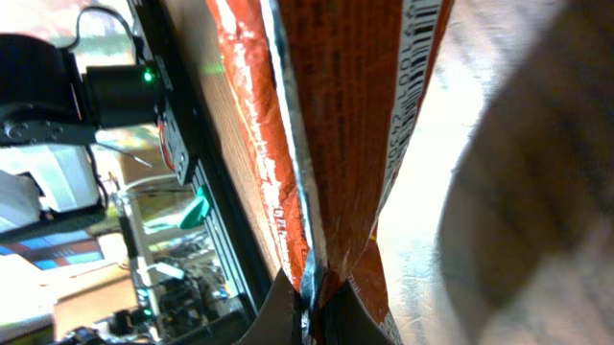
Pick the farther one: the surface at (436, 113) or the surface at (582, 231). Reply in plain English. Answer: The surface at (436, 113) sits farther back.
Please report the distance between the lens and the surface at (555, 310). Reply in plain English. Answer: It's about 89 mm away.
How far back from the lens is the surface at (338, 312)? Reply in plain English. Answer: I'd estimate 65 mm.
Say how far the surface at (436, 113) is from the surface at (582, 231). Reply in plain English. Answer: Around 52 mm.
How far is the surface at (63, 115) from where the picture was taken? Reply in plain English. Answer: Around 263 mm.
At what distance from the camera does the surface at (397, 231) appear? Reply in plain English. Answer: I'd estimate 133 mm.
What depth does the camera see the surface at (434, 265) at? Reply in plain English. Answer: Depth: 121 mm.
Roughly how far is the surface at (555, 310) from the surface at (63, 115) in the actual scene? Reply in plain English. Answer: About 339 mm, straight-line.
